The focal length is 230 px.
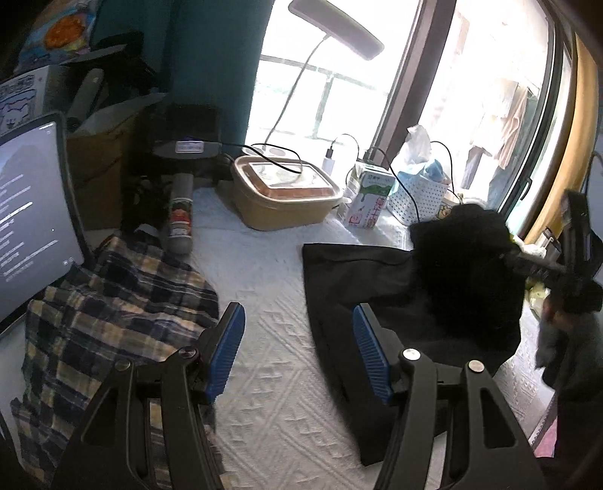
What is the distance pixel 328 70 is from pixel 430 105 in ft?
3.362

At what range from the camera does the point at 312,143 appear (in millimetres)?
1891

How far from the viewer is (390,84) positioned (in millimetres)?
427

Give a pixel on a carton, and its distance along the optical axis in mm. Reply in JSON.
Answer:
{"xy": [371, 199], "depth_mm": 361}

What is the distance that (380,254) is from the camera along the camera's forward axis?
0.319 metres

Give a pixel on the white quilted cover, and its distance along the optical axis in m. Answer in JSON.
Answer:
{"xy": [264, 286], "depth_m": 0.242}

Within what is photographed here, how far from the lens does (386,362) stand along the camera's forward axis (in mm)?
72

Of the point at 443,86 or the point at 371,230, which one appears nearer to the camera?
the point at 371,230

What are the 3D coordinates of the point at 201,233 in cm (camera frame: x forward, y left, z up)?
(27.6, 12.4, 2.0)

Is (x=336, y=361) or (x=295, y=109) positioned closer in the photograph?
(x=336, y=361)

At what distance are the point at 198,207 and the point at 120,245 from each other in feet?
0.536

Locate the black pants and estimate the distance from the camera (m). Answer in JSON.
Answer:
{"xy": [361, 275], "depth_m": 0.280}

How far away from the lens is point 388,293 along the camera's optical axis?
0.263 meters

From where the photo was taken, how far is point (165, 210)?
237 mm

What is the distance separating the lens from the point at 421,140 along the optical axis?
1.430 feet

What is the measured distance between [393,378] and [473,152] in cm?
223.1

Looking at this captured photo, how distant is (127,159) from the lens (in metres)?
0.205

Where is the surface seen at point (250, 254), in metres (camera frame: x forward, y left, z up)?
(0.272, 0.059, -0.007)

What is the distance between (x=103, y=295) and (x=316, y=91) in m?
1.991

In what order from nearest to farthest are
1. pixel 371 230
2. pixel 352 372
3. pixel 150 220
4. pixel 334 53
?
1. pixel 352 372
2. pixel 150 220
3. pixel 371 230
4. pixel 334 53

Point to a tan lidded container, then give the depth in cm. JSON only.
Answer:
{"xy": [286, 196], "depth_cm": 29.2}

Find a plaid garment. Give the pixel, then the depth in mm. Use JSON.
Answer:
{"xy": [113, 301], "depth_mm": 138}
